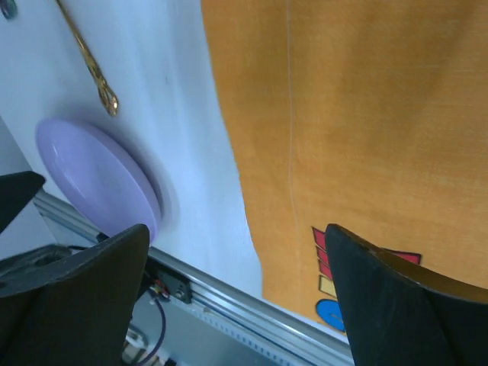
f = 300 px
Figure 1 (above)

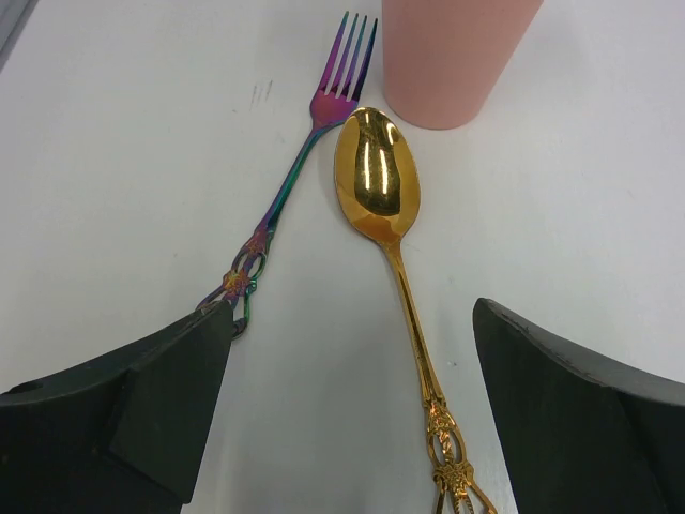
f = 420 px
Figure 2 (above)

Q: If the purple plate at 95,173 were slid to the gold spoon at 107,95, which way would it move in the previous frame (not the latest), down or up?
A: up
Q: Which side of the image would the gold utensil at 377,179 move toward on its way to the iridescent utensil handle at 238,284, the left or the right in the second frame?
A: left
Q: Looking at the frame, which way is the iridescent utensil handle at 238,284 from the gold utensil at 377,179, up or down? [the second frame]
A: down
